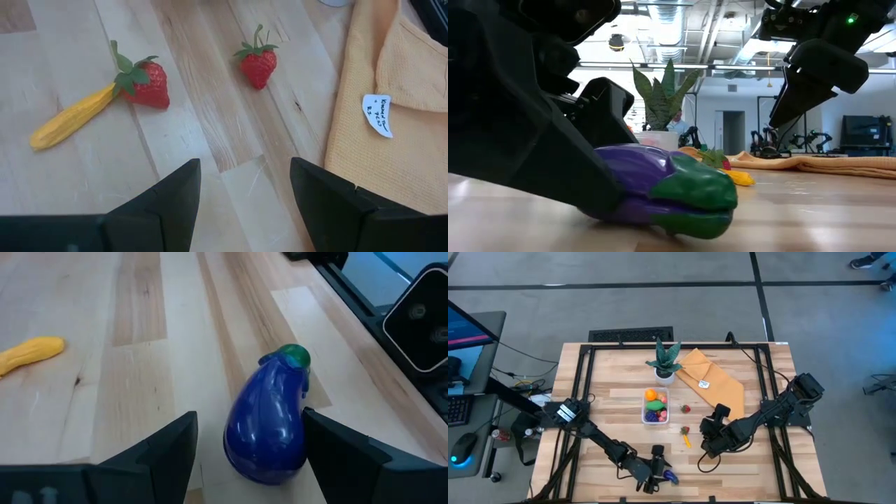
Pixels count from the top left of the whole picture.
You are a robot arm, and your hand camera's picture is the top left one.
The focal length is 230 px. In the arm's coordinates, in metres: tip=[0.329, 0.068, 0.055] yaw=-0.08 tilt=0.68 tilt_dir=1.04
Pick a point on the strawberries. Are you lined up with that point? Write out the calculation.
Strawberries: at (149, 82)
Where the gripper would land if lowered vertically: (207, 172)
Error right in the picture ≈ -0.049 m
Error up in the picture ≈ 0.055 m
Picture right, in the arm's axes = (cos(yaw), sin(yaw)) = (cos(-0.08), sin(-0.08)) = (0.997, -0.080)
Picture up, in the arm's axes = (-sin(yaw), cos(yaw)) = (0.080, 0.997)
Move = error right × picture right + error up × picture up = -0.049 × (0.997, -0.080) + 0.055 × (0.080, 0.997) = (-0.044, 0.059) m
Target = tip + move = (0.329, 0.068) + (-0.044, 0.059) = (0.285, 0.127) m
Length of the move = √((-0.044)² + 0.059²) = 0.074 m
Lined up (within 0.02 m)? 0.074 ≥ 0.02, so no
